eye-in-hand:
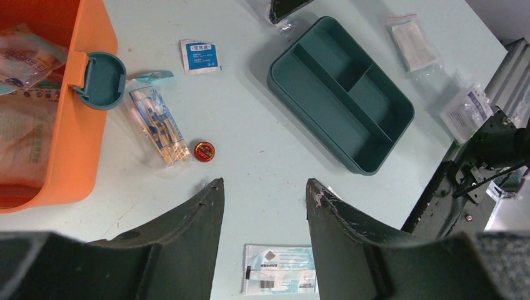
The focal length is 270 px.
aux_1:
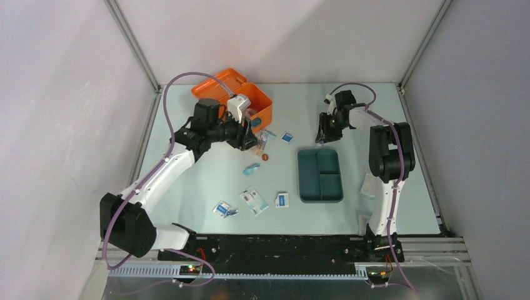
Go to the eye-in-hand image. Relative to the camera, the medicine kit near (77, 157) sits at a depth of 0.235 metres.
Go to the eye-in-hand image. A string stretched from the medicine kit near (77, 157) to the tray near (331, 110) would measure 0.326 metres.
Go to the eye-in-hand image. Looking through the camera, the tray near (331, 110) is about 0.411 metres away.
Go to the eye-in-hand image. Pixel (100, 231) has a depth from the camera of 0.296 metres.
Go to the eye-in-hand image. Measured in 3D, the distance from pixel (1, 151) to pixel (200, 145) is 0.193 metres.
